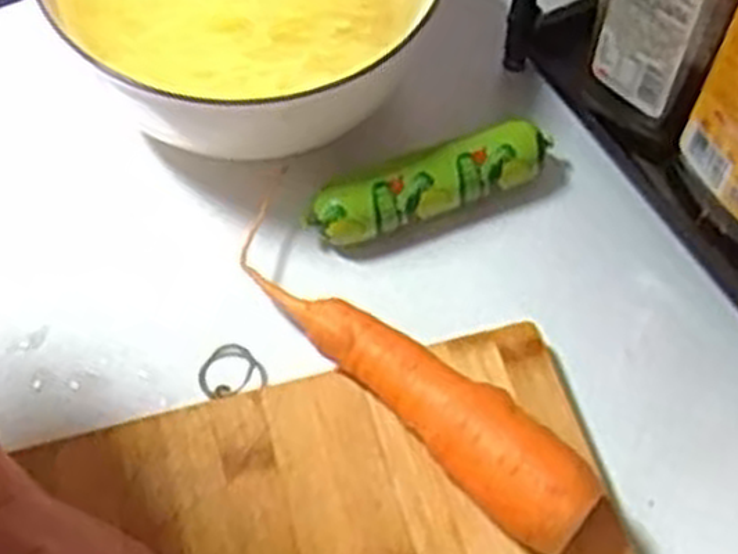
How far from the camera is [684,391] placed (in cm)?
51.3

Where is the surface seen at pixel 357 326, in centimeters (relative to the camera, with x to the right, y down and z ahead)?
(-0.5, 2.1, 48.1)

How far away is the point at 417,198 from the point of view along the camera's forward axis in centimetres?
53.7

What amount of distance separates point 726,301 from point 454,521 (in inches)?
7.08

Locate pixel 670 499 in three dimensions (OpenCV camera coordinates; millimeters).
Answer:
(133, 97, 488)

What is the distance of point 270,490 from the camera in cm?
47.0

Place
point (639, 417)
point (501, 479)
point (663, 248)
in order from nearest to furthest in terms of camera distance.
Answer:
point (501, 479) < point (639, 417) < point (663, 248)

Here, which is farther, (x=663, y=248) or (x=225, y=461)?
(x=663, y=248)

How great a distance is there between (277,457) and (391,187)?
140mm

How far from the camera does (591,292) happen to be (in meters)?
0.545

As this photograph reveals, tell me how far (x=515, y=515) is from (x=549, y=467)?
0.024 m

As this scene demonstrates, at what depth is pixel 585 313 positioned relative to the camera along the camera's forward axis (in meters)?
0.539

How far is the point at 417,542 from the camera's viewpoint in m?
0.459

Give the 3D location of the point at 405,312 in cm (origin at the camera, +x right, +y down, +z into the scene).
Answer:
(1.7, 1.7, 52.7)

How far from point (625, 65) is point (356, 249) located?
0.526 ft

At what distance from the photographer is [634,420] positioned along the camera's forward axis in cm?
50.5

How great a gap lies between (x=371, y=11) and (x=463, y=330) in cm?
16.4

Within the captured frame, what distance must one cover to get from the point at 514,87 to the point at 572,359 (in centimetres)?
17.3

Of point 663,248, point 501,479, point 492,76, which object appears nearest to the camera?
point 501,479

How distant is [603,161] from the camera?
1.909ft

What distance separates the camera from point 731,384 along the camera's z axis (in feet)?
1.675

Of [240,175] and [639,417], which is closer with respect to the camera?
[639,417]

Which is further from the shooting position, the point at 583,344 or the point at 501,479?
the point at 583,344
